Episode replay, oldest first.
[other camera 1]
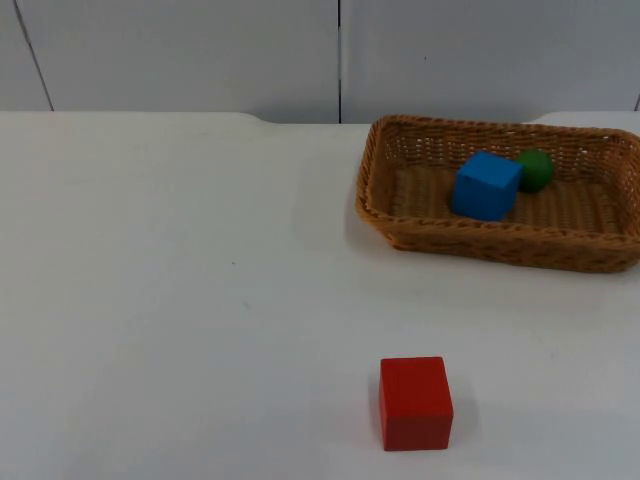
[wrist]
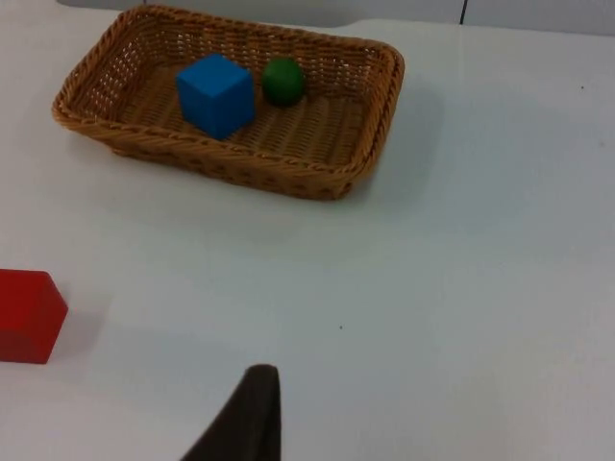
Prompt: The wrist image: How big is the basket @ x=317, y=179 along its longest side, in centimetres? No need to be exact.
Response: 30

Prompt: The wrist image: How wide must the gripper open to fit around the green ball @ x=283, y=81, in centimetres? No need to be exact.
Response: 4

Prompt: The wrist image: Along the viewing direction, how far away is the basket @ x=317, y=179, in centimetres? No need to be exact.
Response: 47

